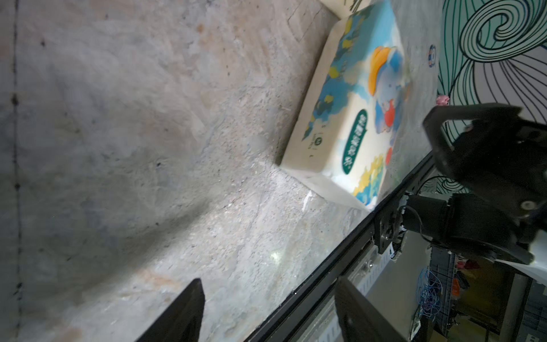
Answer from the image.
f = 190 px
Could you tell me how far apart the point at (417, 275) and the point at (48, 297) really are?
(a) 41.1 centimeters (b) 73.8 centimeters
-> b
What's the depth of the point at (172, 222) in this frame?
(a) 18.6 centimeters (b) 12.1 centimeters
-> b
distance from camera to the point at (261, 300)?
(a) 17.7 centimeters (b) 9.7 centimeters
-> a
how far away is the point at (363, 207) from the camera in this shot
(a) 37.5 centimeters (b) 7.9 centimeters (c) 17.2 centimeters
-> c
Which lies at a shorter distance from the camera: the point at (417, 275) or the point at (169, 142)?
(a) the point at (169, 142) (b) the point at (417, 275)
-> a
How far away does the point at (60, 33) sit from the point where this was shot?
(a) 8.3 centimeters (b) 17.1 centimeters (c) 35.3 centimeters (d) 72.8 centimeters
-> a
